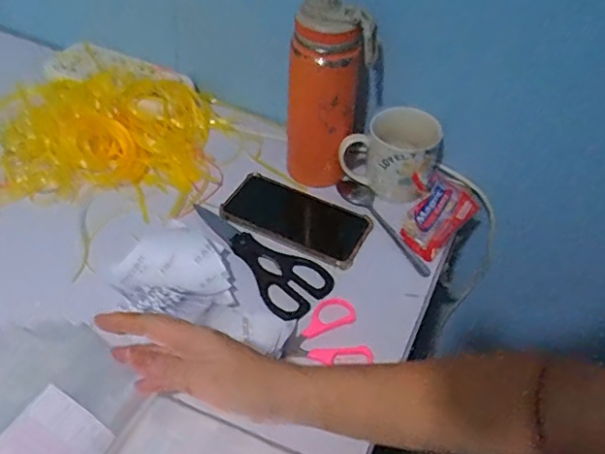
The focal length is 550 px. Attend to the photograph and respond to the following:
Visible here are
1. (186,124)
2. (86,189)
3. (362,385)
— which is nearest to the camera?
(362,385)

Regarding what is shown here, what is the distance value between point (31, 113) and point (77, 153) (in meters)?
0.099

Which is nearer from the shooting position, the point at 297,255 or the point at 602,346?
the point at 297,255

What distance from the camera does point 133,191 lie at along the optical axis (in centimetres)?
66.0

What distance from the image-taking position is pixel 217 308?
53.2 cm

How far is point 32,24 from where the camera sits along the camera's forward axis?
884mm

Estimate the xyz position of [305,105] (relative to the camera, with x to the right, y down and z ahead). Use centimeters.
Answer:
(0.4, -13.9, 63.2)

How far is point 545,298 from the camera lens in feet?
2.614

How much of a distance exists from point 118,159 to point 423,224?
1.266 ft

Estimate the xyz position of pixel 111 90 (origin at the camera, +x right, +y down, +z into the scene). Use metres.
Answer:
(-0.258, -0.183, 0.742)

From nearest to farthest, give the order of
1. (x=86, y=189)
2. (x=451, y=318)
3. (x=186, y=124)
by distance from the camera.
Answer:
1. (x=86, y=189)
2. (x=186, y=124)
3. (x=451, y=318)

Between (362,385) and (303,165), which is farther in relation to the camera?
(303,165)

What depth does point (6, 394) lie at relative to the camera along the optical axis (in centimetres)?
46.4

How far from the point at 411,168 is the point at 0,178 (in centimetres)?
48.7

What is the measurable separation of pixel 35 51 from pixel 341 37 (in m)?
0.555

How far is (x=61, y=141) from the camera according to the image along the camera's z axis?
27.06 inches

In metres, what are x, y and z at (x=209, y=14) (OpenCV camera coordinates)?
(-0.119, -0.272, 0.706)

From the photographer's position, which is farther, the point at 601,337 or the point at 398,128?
the point at 601,337

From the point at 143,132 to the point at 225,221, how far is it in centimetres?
18.2

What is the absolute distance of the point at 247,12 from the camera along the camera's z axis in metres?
0.660

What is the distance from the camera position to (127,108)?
0.741m

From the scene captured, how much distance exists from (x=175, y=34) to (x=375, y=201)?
1.208 feet

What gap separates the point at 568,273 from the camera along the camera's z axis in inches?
29.26
